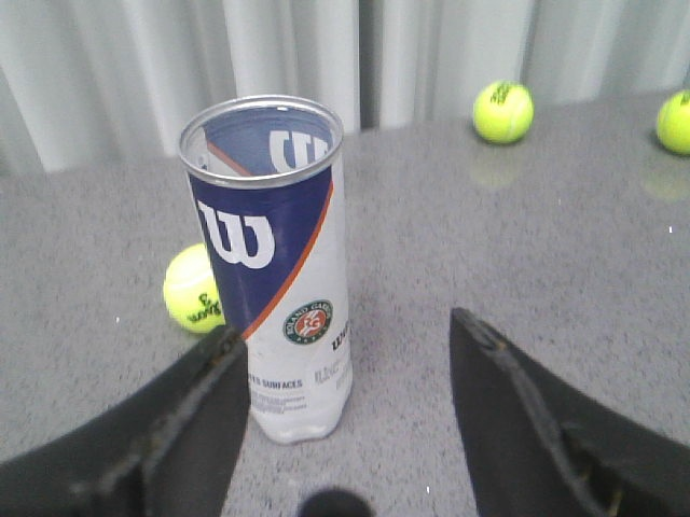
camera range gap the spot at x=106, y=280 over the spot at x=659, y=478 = 16.1 in
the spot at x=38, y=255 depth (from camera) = 19.7 in
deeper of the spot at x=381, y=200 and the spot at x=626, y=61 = the spot at x=626, y=61
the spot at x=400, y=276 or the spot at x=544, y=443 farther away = the spot at x=400, y=276
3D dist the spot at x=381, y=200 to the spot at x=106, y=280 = 10.8 in
